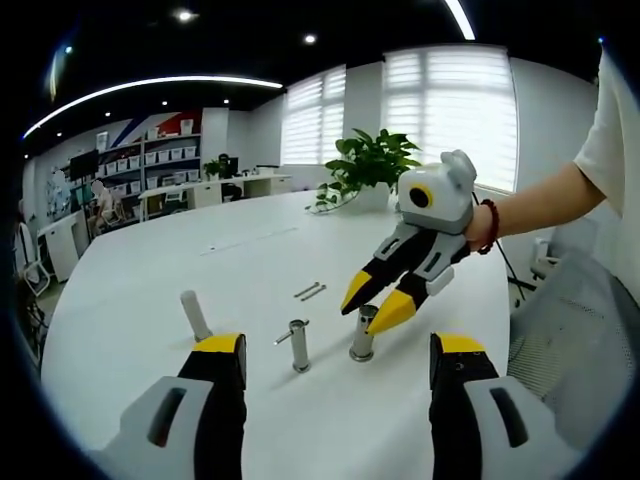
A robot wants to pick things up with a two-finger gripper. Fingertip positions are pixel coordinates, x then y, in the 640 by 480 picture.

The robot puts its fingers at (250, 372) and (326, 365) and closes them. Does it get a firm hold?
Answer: No

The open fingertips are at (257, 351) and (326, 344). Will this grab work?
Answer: Yes

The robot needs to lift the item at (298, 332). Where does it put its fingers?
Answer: [[285, 328], [305, 372]]

